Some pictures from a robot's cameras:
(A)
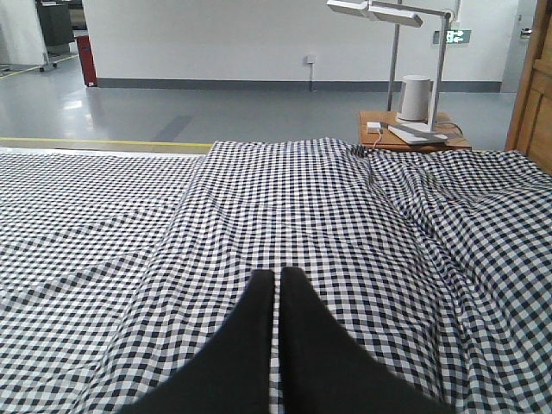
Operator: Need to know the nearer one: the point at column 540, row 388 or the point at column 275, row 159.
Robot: The point at column 540, row 388
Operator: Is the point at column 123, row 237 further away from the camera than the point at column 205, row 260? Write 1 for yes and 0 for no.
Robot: 1
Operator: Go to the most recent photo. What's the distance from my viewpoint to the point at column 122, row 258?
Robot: 94.0 cm
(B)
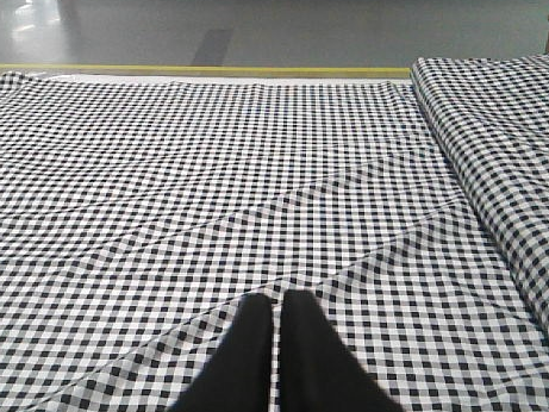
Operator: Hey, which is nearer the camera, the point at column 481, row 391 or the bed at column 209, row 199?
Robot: The point at column 481, row 391
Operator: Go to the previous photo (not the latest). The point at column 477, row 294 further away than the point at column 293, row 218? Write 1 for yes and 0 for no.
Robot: 0
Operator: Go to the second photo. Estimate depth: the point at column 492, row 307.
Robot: 76.1 cm
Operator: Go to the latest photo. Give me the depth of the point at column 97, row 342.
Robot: 72.4 cm
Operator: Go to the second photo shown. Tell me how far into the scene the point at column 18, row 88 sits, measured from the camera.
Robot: 145.2 cm
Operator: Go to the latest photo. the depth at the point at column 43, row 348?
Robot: 71.8 cm
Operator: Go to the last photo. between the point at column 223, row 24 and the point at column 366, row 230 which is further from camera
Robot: The point at column 223, row 24
